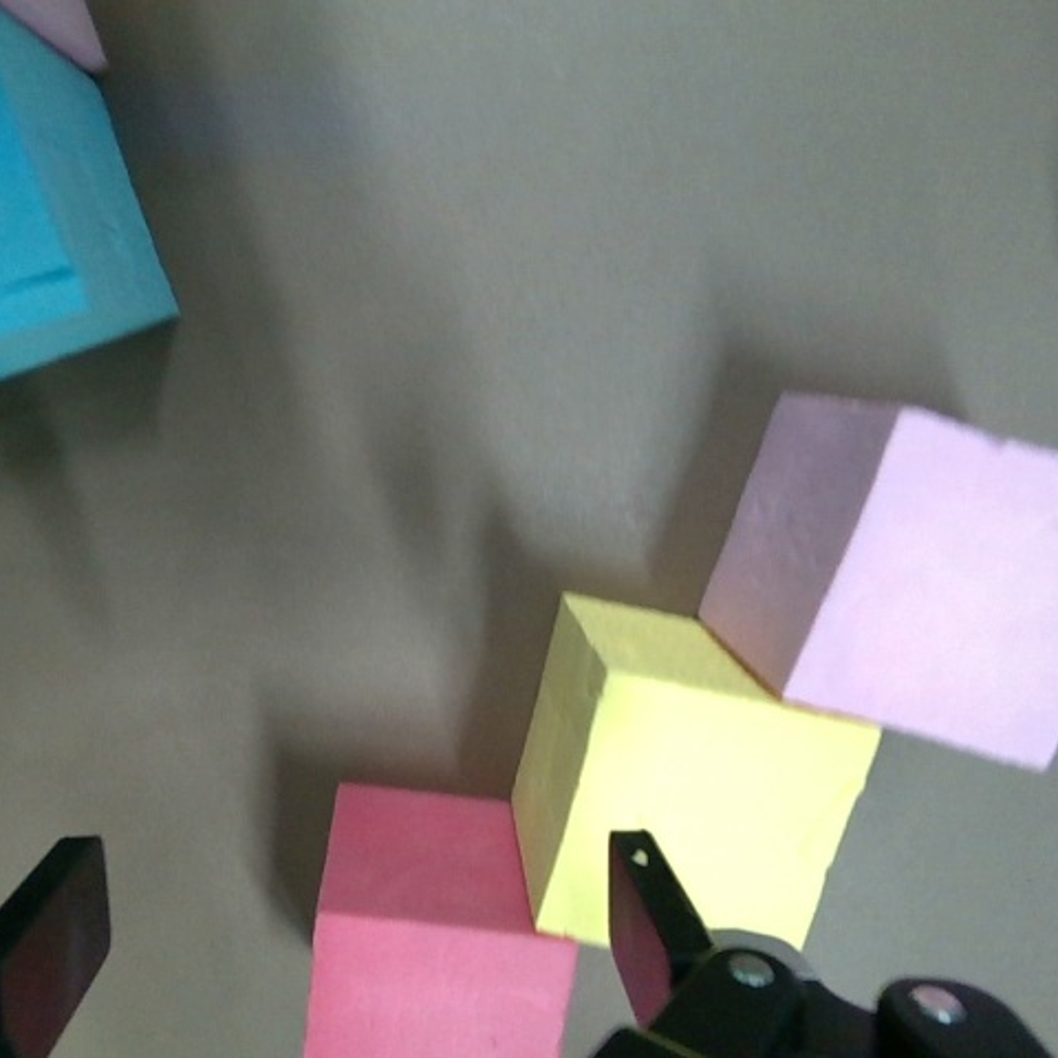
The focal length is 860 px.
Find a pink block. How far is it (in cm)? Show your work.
Pixel: (920, 571)
Opposite edges: (876, 720), (965, 429)
Size in the image = √((965 − 876)² + (720 − 429)²) = 304 px
Physical size ≈ 6.1 cm
Depth = focal length × physical size ÷ size in the image = 860 × 6.1 ÷ 304 = 17.3 cm
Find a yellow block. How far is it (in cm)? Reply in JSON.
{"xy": [697, 761], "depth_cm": 17.7}
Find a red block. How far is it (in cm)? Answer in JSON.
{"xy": [433, 951], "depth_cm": 18.6}
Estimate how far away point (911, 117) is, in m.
0.204
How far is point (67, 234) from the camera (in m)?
0.161
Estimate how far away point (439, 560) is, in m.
0.228
